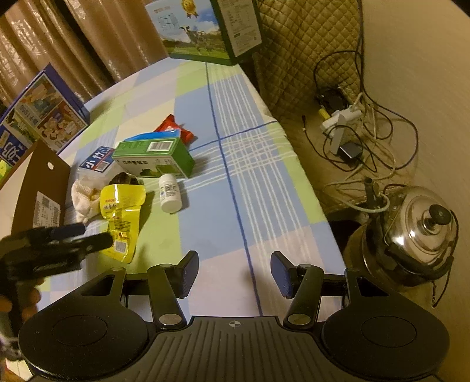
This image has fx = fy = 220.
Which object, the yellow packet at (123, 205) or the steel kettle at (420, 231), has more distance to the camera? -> steel kettle
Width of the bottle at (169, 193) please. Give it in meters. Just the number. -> 0.03
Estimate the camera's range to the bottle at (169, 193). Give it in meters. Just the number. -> 0.27
